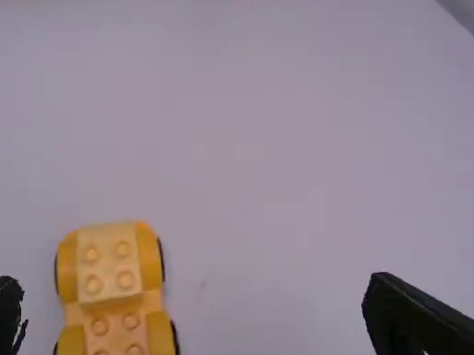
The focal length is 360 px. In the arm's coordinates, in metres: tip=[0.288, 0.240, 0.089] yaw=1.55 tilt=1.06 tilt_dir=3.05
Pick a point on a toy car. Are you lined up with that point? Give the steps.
Toy car: at (118, 336)
Going straight down, the gripper lands at: (172, 350)
Offset right in the image ≈ -0.027 m
Offset up in the image ≈ 0.006 m
Image right, in the arm's axes = (cos(yaw), sin(yaw)) = (cos(1.55), sin(1.55)) = (0.021, 1.000)
Image up, in the arm's axes = (-sin(yaw), cos(yaw)) = (-1.000, 0.021)
Move = offset right × image right + offset up × image up = -0.027 × (0.021, 1.000) + 0.006 × (-1.000, 0.021) = (-0.007, -0.027) m
Target = tip + move = (0.288, 0.240) + (-0.007, -0.027) = (0.281, 0.213) m
Length of the move = √((-0.007)² + (-0.027)²) = 0.028 m
Lined up (within 0.02 m)? 0.028 ≥ 0.02, so no
